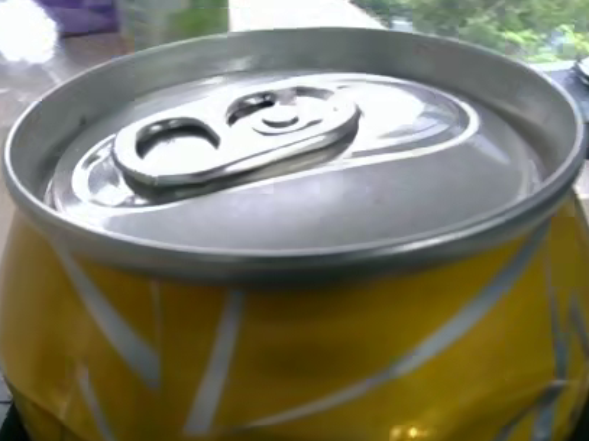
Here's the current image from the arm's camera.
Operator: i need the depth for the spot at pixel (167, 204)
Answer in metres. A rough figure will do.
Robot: Around 0.06 metres.
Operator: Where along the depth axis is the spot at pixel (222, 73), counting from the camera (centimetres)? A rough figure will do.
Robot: Estimated at 8 centimetres.
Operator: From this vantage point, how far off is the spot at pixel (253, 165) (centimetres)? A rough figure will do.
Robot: It's 6 centimetres away.
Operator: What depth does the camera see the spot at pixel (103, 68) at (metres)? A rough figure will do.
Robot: Maybe 0.07 metres.
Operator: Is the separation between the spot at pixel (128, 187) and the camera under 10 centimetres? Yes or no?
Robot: Yes
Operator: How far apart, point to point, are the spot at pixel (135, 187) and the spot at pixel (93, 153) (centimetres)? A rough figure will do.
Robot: Roughly 1 centimetre in a straight line.
